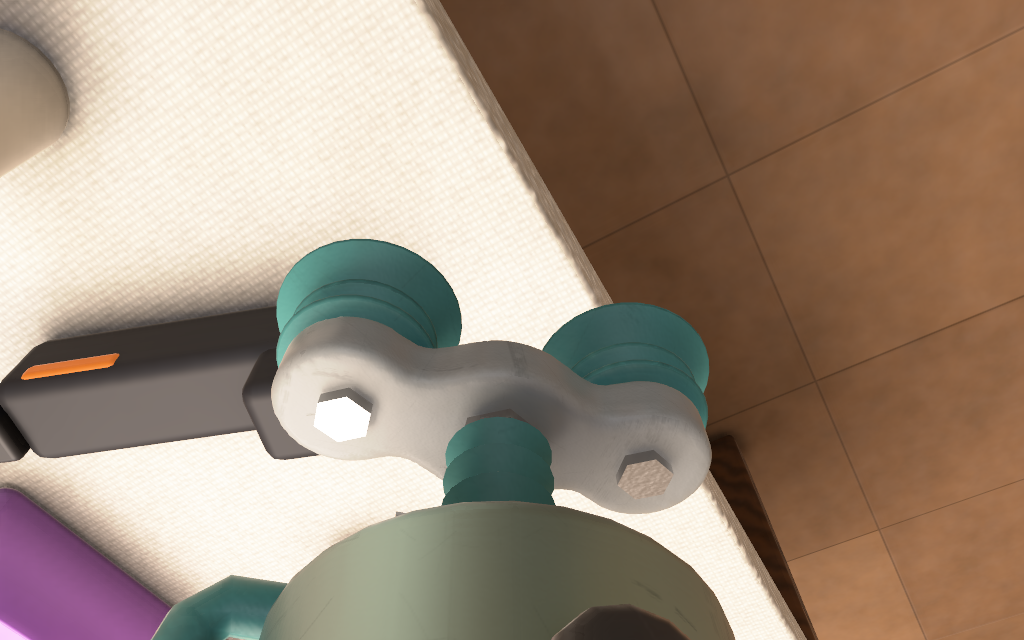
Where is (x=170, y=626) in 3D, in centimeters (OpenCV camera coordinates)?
(-3.4, 3.1, 7.2)

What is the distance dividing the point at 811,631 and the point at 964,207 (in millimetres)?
685

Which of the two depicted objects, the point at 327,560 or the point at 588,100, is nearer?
the point at 327,560

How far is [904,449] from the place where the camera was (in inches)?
55.03

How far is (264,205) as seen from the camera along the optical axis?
0.342 m

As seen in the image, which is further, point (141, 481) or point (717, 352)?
point (717, 352)

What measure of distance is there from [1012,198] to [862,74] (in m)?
0.339

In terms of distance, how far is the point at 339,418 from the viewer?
107 millimetres

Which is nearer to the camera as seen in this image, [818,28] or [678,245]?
[818,28]

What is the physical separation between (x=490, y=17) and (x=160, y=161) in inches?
28.97

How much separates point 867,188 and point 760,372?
0.363 m

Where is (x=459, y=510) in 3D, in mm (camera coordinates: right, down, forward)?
(-5, 18, 67)

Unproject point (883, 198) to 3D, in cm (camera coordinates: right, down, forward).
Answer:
(57.4, -18.8, 111.8)

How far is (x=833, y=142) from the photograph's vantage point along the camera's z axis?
1070 mm

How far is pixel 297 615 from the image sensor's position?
0.065m

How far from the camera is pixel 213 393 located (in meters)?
0.341

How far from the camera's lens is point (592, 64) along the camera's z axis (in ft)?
3.302

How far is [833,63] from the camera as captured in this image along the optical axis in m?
1.009

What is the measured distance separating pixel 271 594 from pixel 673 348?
0.079 meters

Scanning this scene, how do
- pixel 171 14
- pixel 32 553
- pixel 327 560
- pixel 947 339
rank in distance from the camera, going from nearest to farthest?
1. pixel 327 560
2. pixel 171 14
3. pixel 32 553
4. pixel 947 339

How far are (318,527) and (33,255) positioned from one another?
0.224m

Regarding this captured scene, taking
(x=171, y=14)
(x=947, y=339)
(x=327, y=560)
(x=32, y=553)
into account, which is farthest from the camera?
(x=947, y=339)

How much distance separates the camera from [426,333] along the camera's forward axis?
11.6 cm
